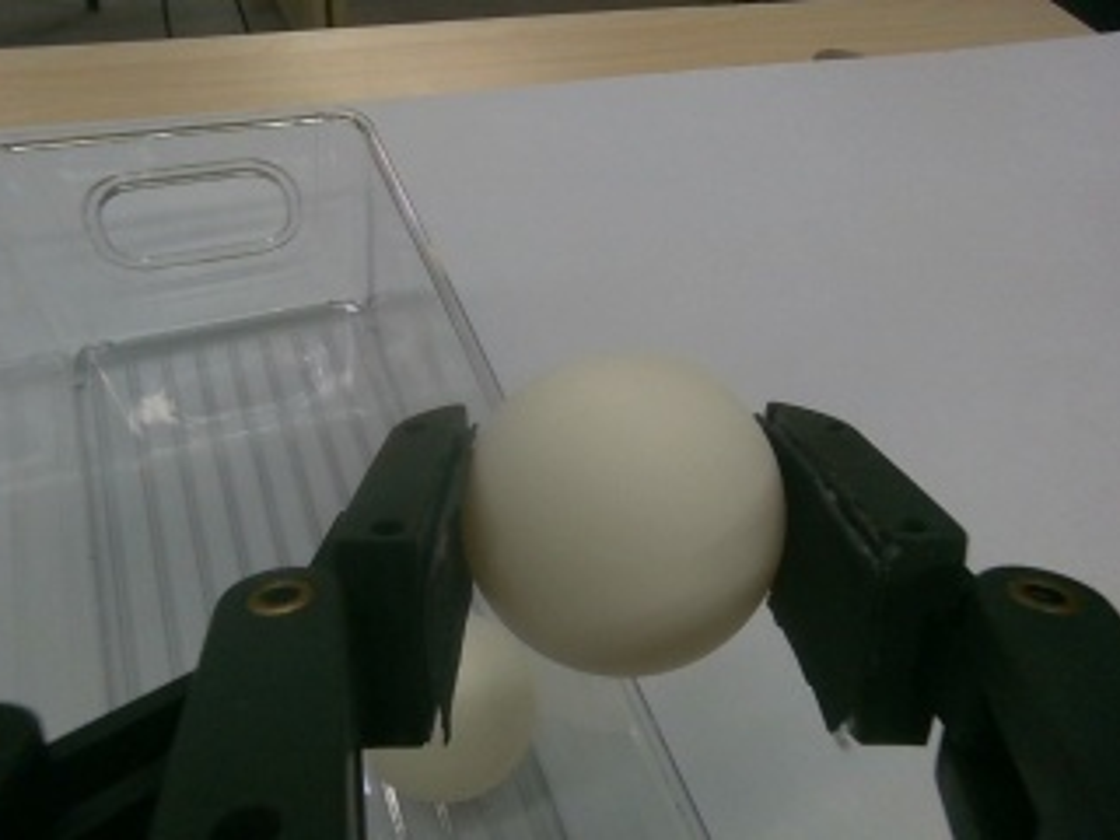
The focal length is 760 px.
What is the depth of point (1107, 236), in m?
0.364
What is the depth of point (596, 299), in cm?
28.7
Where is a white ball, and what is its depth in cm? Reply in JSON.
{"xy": [628, 495], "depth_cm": 7.1}
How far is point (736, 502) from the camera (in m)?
0.073
